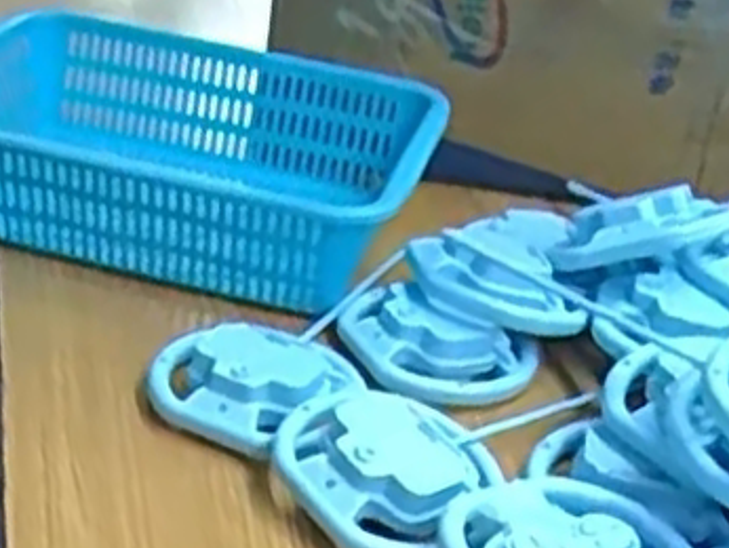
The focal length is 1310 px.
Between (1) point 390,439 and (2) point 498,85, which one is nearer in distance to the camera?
(1) point 390,439

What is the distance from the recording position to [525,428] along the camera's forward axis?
64.5cm

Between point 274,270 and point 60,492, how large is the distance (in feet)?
0.643

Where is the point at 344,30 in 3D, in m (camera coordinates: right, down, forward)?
(-0.013, -0.161, 0.871)

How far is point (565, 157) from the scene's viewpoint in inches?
35.56

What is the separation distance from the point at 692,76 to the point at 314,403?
0.397 metres

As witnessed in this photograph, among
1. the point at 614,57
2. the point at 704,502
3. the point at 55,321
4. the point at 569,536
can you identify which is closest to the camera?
the point at 569,536

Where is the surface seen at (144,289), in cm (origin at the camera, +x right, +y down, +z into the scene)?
(-12.5, 0.9, 73.8)

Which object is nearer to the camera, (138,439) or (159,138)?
(138,439)

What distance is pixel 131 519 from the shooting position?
1.828ft

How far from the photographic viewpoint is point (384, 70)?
34.54 inches

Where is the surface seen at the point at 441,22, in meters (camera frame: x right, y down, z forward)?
(0.050, -0.164, 0.863)

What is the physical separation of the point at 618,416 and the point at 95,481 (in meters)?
0.241

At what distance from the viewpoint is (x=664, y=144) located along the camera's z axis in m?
0.898

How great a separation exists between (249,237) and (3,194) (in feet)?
0.481

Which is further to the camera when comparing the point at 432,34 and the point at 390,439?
the point at 432,34

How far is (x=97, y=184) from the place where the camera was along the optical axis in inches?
27.69

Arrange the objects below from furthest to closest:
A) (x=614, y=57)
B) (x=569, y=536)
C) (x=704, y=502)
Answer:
(x=614, y=57)
(x=704, y=502)
(x=569, y=536)

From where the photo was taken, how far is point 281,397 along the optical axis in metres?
0.610

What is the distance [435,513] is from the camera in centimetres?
55.1

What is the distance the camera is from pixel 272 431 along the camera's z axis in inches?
23.80

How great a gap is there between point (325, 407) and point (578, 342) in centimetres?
17.3

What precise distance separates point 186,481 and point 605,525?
0.600ft
